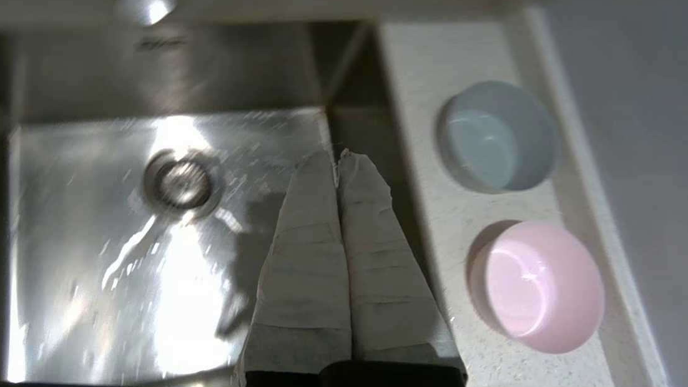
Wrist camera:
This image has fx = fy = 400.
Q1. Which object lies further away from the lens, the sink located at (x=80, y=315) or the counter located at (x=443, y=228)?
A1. The sink.

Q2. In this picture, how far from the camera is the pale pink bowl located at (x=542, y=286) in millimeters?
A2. 419 mm.

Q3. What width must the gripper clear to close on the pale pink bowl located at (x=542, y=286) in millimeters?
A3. 116 mm.

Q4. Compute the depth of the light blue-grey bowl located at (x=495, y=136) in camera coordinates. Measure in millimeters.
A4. 462 mm.

